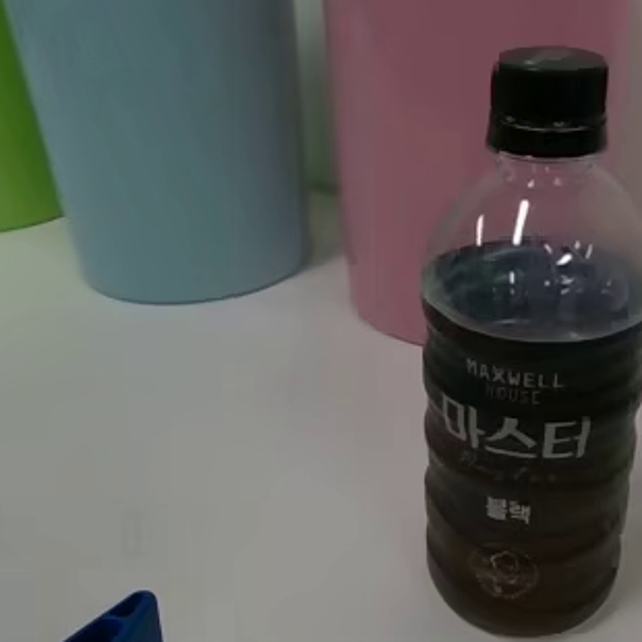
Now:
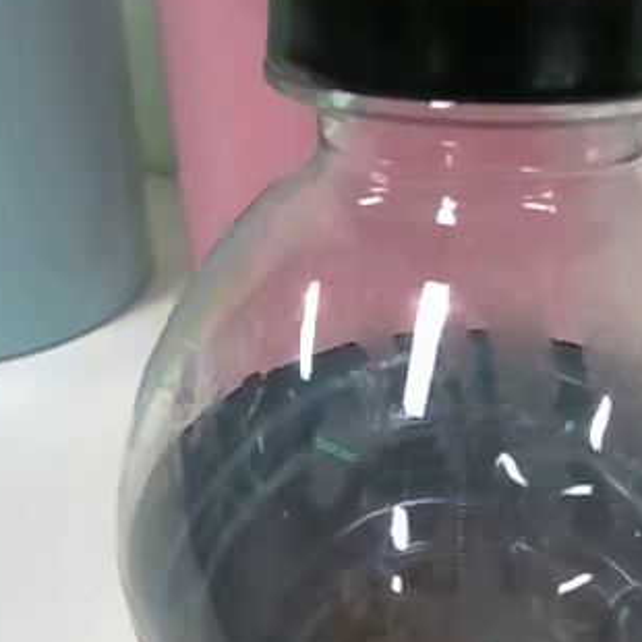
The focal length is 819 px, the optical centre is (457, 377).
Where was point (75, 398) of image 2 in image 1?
[269, 322]
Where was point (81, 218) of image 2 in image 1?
[273, 209]
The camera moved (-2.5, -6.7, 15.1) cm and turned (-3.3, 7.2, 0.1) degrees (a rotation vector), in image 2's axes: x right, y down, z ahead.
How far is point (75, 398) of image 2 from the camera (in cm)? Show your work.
Match in image 1: (269, 322)
Lens distortion: small
Without the rotation = (269, 322) rotated by (3.3, -7.2, -0.1) degrees = (155, 272)
Parallax in y = 272 - 398 = -126 px
Pixels from centre = 272 - 377 = -105 px
Depth = (focal length × move down - pixels from centre × move ahead) / parallax = (819 × (-6.7) - (-105) × 15.1) / (-126) = (-5487.3 - (-1585.5)) / (-126) = -3901.8 / (-126) = 31.0 cm
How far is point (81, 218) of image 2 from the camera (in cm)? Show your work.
Match in image 1: (273, 209)
Lens distortion: small
Without the rotation = (273, 209) rotated by (3.3, -7.2, -0.1) degrees = (157, 152)
Parallax in x = 157 - 81 = 76 px
Pixels from centre = 157 - 457 = -300 px
Depth = (focal length × move right - pixels from centre × move ahead) / parallax = (819 × (-2.5) - (-300) × 15.1) / 76 = (-2047.5 - (-4530)) / 76 = 2482.5 / 76 = 32.7 cm
